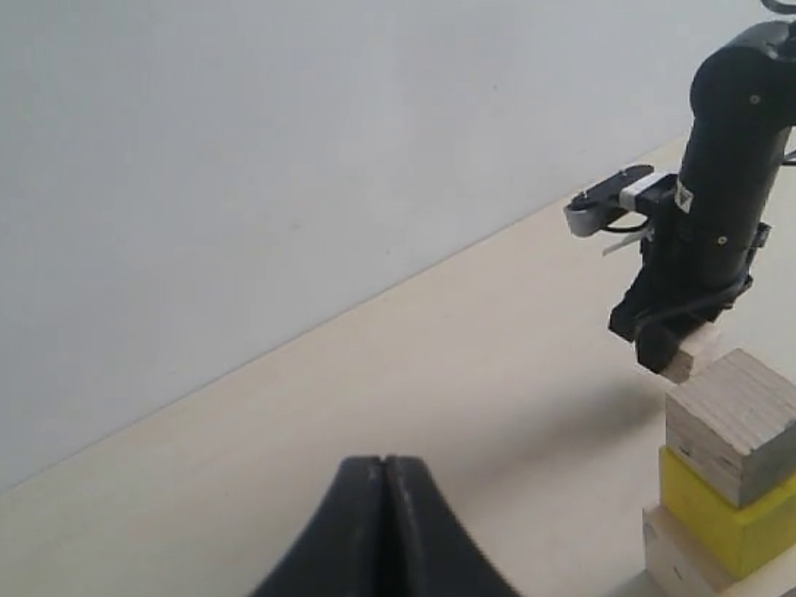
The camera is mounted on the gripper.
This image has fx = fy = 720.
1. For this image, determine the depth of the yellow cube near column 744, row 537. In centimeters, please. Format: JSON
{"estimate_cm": 37.1}
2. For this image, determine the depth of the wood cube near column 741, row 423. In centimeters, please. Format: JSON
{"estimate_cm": 34.7}
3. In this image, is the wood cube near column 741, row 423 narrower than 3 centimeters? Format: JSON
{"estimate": false}
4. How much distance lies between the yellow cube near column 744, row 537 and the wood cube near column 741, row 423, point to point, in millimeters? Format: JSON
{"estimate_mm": 67}
